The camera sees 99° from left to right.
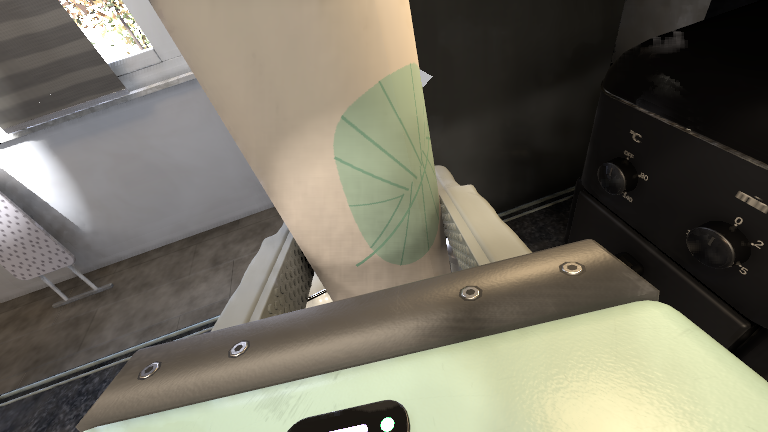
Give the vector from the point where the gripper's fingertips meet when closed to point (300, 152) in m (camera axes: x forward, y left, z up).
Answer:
(-0.098, 0.015, 0.010)

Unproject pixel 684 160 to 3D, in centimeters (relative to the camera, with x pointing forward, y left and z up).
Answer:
(30.9, -28.0, 5.2)

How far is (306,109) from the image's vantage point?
80mm

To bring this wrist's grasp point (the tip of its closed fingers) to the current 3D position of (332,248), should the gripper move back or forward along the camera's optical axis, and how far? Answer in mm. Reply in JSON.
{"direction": "back", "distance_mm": 71}

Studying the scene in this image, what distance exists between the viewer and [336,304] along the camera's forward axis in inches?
2.98

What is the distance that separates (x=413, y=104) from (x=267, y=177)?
49 millimetres

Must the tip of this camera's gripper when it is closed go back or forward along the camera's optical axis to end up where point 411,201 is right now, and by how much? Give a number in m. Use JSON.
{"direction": "back", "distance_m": 0.073}

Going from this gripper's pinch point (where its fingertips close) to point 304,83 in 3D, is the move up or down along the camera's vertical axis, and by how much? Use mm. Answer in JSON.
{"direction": "up", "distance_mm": 23}

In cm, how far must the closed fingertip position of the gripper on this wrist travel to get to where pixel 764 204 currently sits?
31.3

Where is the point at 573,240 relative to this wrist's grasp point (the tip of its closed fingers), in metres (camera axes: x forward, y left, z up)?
(0.334, -0.304, -0.045)

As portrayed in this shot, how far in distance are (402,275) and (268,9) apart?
95 mm

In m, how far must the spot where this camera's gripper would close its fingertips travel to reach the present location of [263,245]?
0.065

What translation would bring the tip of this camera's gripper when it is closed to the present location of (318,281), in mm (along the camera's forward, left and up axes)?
(293, 88, -102)

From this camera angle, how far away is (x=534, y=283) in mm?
65

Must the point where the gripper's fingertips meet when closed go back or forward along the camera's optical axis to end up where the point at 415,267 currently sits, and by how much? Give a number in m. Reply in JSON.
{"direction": "back", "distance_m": 0.055}

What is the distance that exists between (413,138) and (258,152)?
1.80 inches

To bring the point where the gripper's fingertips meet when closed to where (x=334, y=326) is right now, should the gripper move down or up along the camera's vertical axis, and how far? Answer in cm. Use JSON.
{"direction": "down", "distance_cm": 3.0}

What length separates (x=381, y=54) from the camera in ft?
0.267

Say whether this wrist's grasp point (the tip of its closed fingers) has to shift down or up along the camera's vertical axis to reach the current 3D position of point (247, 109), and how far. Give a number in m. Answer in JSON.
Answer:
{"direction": "up", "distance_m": 0.019}

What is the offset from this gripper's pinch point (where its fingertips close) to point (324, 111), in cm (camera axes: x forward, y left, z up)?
(-10.5, 0.8, 1.9)
